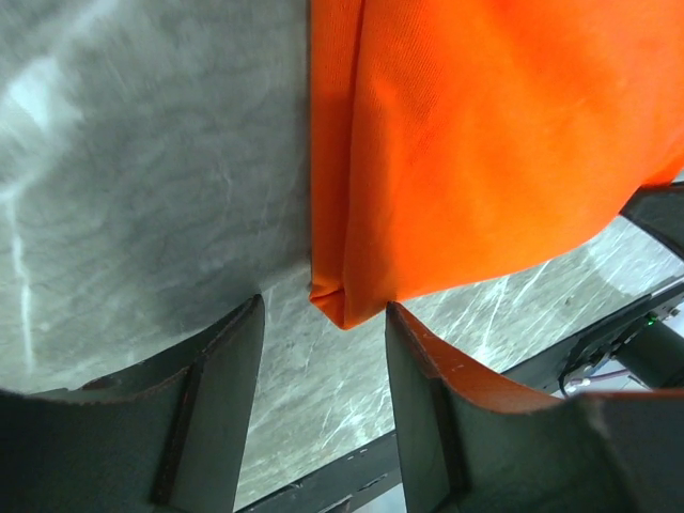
Given the gripper's current pointing direction, how far ahead of the fingertips is the orange cloth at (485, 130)? -> Roughly 1.5 inches.
hmm, the orange cloth... left of my hand or right? -> The answer is right.
